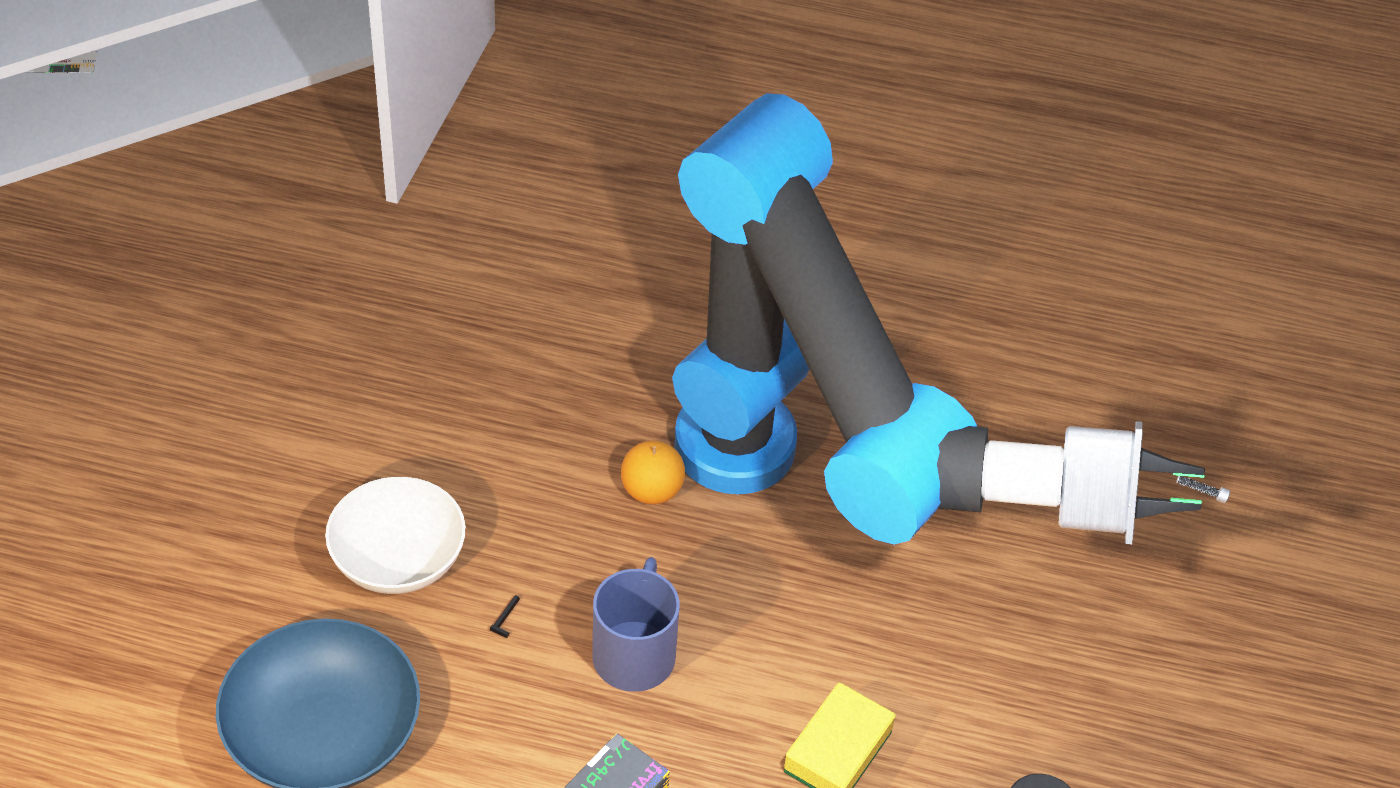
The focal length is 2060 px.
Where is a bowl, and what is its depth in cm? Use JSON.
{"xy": [318, 705], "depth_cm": 195.4}
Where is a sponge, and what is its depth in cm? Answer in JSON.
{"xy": [839, 740], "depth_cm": 192.4}
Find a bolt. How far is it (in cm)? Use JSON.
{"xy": [1219, 493], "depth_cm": 176.1}
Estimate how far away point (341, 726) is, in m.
1.940
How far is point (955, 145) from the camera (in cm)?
252.4
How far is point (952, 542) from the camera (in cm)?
212.4
